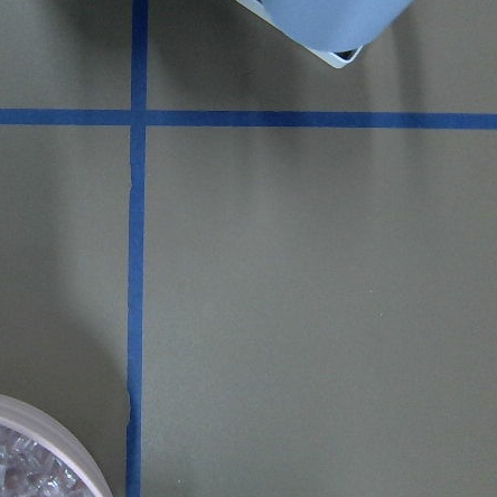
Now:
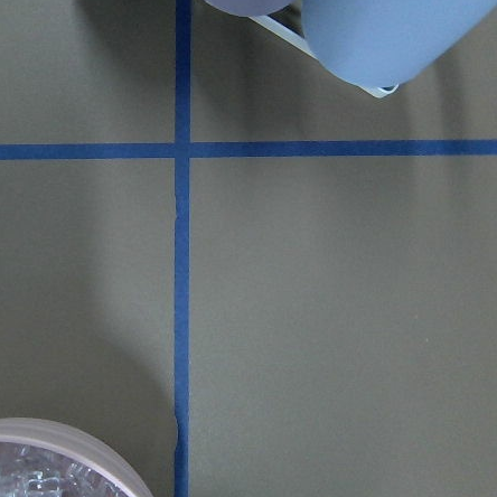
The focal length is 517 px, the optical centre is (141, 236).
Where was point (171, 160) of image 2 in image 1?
[127, 128]
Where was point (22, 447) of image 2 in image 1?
out of view
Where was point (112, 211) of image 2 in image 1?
[65, 179]
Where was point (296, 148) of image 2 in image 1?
[253, 118]
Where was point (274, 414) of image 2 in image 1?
[229, 389]
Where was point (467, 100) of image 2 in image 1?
[424, 72]
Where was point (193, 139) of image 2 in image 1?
[149, 106]
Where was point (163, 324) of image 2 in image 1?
[117, 296]
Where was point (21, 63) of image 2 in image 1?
out of view
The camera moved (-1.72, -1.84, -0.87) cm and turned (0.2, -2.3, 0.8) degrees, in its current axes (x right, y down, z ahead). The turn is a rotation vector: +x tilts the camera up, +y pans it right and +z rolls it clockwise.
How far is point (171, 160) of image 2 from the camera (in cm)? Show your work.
Match in image 1: (127, 128)
Lens distortion: small
With the camera's turn undone = (127, 128) rotated by (-0.2, 2.3, -0.8) degrees = (146, 130)
Parallax in y = 130 − 160 = -30 px
Pixels from centre = 130 − 236 = -106 px
Depth = (focal length × move down − pixels from centre × move ahead) ÷ parallax = (517 × (-1.84) − (-106) × (-0.87)) ÷ (-30) = (-951.28 − 92.22) ÷ (-30) = -1043.5 ÷ (-30) = 34.8 cm
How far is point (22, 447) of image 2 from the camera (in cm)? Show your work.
Match in image 1: out of view, so can't triangulate
Depth by eye ≈ 33.1 cm
